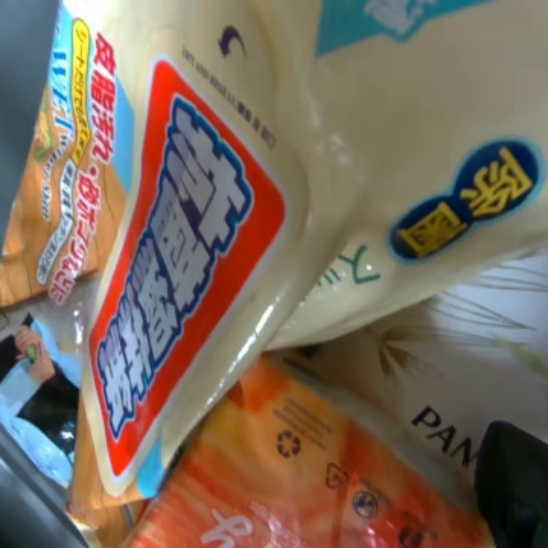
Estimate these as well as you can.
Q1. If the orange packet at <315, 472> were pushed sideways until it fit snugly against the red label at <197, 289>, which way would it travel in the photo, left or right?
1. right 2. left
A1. 2.

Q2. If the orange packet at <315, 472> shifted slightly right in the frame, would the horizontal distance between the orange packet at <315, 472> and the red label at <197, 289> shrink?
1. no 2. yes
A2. 1.

